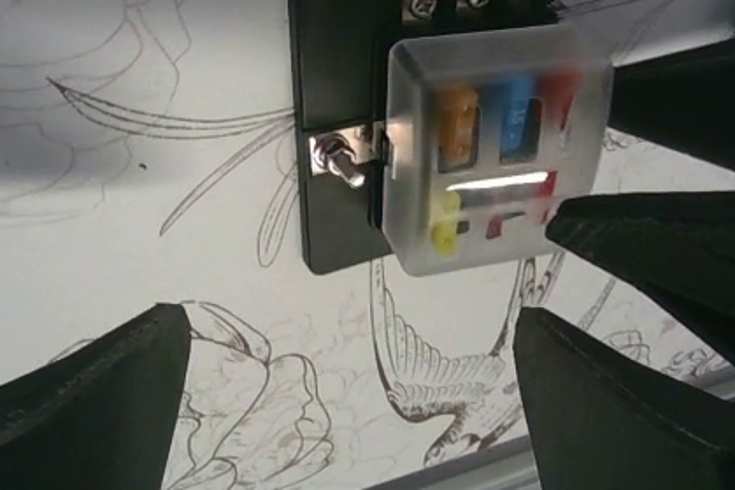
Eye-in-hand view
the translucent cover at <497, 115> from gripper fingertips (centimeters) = 6
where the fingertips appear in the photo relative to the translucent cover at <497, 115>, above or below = below
